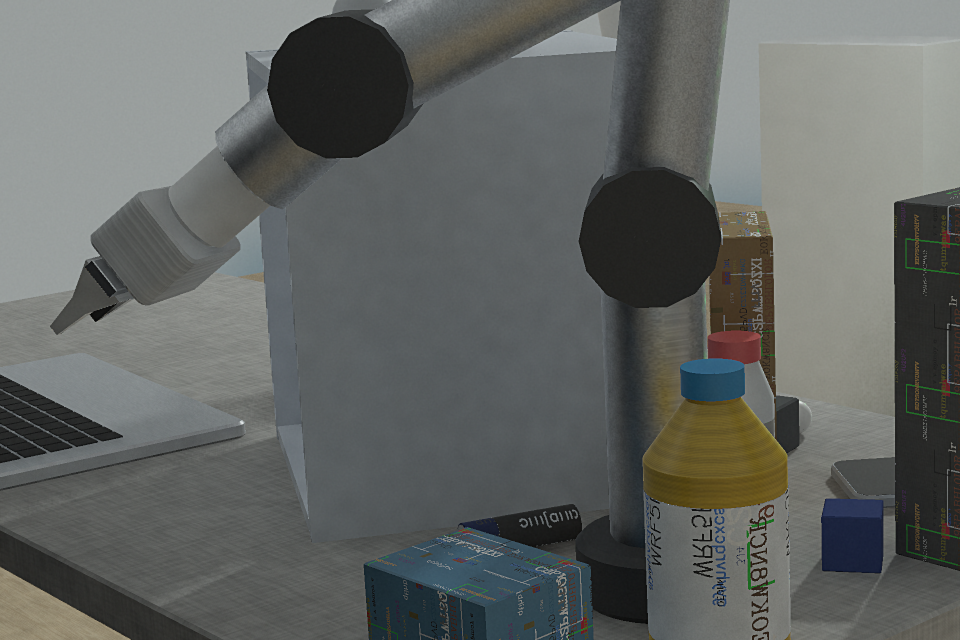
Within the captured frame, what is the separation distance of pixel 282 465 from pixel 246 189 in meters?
0.362

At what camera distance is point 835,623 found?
897mm

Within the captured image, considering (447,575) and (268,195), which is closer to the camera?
(447,575)

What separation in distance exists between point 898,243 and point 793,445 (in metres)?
0.271

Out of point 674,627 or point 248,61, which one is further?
point 248,61

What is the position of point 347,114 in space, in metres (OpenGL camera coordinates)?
(-0.064, 0.100, -0.864)

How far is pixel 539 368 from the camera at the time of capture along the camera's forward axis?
41.96 inches

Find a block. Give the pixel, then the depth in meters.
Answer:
[852, 535], 0.959 meters

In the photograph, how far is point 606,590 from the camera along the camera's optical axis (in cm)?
91.3

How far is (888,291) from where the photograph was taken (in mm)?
3871

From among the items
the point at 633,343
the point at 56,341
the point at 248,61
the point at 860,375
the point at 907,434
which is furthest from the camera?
the point at 860,375

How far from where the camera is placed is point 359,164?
1.020 meters

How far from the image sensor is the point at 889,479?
43.02 inches

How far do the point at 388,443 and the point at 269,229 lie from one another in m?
0.257

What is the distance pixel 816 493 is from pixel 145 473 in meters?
0.454

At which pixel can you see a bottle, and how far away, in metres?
(716, 516), 0.813 metres

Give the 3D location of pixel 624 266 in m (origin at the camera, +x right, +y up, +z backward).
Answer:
(0.071, 0.026, -0.874)

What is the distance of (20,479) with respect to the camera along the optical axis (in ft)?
3.947

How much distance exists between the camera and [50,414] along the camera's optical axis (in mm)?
1342
